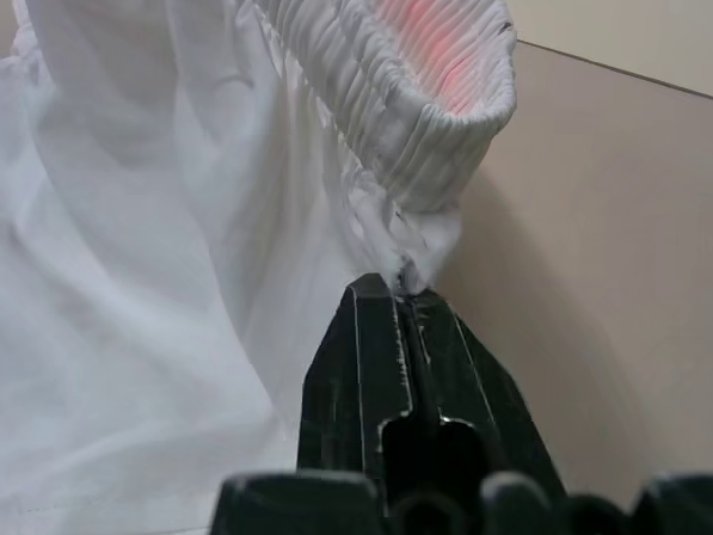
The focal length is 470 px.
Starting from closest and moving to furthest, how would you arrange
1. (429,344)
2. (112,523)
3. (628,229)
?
(429,344) → (112,523) → (628,229)

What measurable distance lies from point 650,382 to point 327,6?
141mm

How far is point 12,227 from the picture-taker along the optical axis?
0.187 m

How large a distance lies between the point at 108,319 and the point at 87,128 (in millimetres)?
79

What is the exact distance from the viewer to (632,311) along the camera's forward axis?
0.161 m

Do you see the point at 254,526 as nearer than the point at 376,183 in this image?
Yes

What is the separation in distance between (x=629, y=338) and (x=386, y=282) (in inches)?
4.44

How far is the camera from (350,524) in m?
0.047

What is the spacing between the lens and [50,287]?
6.76 inches

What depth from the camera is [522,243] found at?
18.3cm

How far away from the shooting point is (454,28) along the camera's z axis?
9.0 centimetres

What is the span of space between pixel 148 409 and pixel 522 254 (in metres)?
0.142

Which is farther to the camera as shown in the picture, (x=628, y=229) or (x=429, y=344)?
(x=628, y=229)

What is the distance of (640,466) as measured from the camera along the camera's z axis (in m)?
0.132

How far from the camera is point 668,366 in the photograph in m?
0.148

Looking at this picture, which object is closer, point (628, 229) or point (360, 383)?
point (360, 383)

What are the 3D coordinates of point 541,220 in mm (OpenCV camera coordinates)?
(74, -19, 188)

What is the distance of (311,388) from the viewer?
65 millimetres

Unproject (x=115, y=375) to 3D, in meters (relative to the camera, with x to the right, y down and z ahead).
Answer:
(-0.080, 0.036, 0.154)

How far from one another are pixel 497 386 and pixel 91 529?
0.430 ft

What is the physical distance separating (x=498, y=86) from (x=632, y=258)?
0.124 m

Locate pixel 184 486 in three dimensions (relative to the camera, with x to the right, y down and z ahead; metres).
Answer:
(-0.051, 0.065, 0.139)

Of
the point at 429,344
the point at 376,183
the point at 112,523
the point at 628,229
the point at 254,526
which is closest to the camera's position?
the point at 254,526
